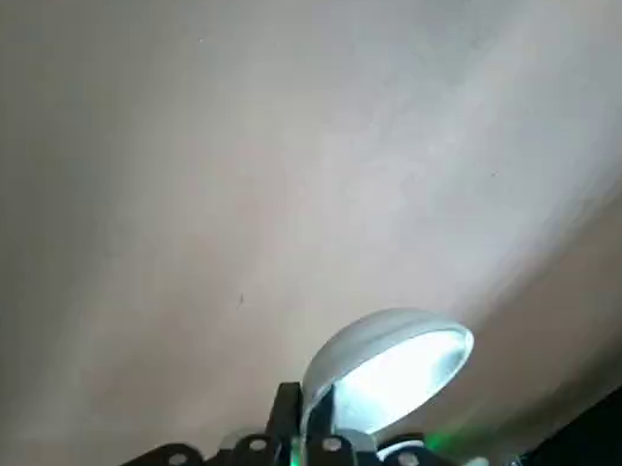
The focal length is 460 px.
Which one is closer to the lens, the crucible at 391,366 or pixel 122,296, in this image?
crucible at 391,366
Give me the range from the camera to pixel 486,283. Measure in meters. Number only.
0.545
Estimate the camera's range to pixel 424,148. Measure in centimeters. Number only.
37.4
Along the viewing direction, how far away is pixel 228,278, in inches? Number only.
15.6
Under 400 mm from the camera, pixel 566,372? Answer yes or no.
no
